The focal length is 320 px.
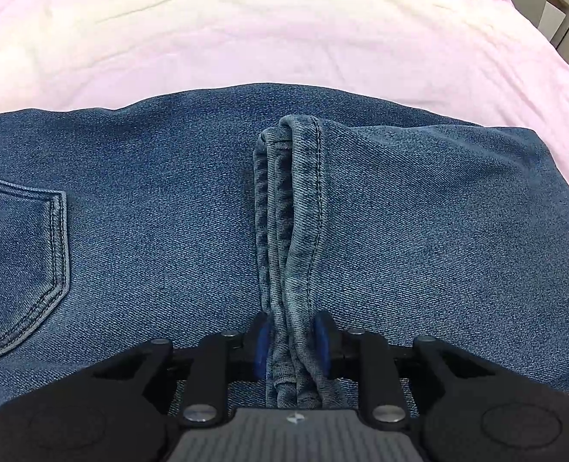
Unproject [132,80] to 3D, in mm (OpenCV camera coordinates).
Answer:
(-129, -128, 231)

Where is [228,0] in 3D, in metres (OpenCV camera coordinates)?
(-0.072, -0.284, 0.322)

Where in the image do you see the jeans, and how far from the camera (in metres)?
(143, 214), 0.168 metres

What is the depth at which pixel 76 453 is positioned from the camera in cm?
4.1

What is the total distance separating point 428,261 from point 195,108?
0.170 meters

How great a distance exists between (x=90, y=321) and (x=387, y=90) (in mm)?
277

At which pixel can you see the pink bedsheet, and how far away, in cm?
(294, 21), 30.2 cm

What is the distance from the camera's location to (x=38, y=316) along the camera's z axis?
0.134 m

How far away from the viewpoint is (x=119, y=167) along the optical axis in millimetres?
181

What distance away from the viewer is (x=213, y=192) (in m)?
0.176

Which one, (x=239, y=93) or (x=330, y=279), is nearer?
(x=330, y=279)

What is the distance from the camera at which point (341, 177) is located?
0.164m

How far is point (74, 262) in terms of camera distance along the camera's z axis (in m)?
0.153

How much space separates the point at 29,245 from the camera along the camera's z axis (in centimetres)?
14.9

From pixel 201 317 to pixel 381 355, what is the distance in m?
0.088

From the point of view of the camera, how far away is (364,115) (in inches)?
8.14

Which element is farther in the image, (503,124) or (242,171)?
(503,124)

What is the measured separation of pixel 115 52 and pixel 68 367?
11.11 inches

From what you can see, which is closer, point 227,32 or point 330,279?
point 330,279
